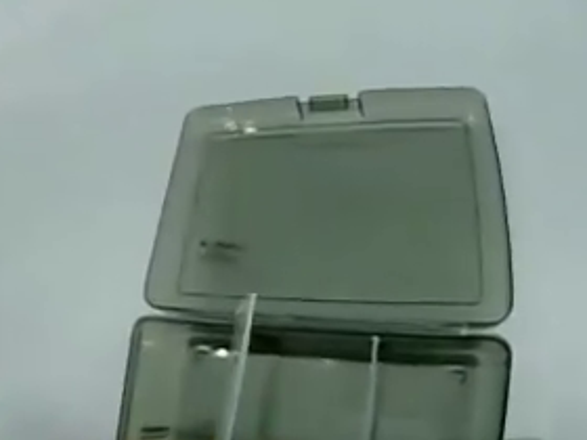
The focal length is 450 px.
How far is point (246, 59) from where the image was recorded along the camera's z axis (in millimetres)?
287

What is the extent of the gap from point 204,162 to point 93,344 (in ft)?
0.418

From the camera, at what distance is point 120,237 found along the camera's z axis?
0.854 ft

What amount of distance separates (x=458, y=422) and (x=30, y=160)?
1.149 feet

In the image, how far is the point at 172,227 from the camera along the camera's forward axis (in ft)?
0.704

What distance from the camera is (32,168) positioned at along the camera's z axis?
310 millimetres

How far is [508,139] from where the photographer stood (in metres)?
0.220

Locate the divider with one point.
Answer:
(240,367)

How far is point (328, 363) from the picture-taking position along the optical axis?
202 millimetres

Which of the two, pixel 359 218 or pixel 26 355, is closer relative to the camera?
pixel 359 218

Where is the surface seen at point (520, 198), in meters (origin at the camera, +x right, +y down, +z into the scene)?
(0.118, -0.013, 0.207)

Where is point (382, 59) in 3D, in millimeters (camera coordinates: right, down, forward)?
(57, -98, 258)

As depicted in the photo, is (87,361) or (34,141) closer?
(87,361)

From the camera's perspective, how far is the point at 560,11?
0.787 ft

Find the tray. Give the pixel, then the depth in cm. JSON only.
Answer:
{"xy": [470, 432], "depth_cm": 17.3}

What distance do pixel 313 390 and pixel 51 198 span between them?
9.08 inches

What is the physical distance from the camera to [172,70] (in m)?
0.303

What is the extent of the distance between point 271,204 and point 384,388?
0.103m
